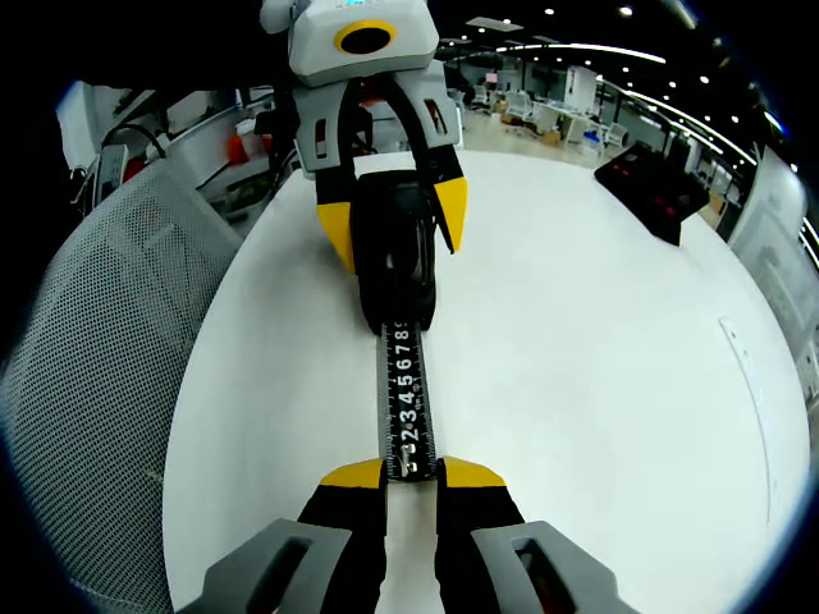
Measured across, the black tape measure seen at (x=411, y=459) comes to 2 cm.
